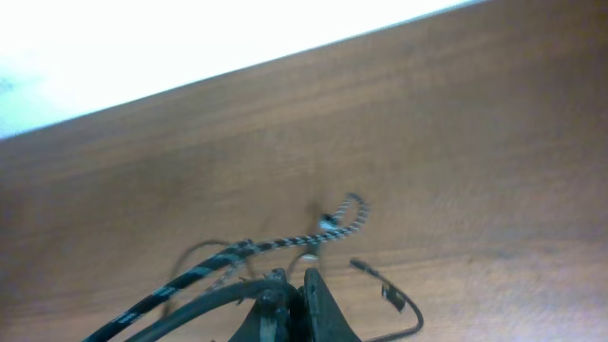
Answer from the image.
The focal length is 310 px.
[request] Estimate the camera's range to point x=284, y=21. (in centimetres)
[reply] 53.2
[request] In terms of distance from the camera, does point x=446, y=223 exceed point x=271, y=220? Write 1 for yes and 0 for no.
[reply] 0
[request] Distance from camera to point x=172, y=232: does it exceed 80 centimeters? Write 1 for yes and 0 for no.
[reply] 0
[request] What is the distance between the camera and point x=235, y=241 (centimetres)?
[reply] 49.3
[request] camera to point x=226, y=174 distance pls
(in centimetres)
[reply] 54.1
